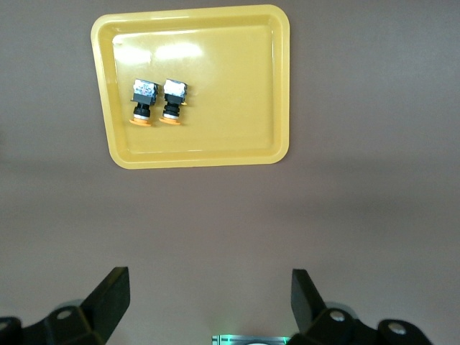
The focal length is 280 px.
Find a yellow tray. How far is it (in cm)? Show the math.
Location: (230, 94)
Edge pixels: (100, 94), (289, 82)
Apparent size = √((289 - 100)² + (94 - 82)²) = 189 px
Physical size ≈ 33.4 cm
Distance = focal length · physical size / apparent size = 280 · 33.4 / 189 = 49.5 cm
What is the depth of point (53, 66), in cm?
50.7
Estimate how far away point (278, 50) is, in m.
0.473
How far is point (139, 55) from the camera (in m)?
0.497
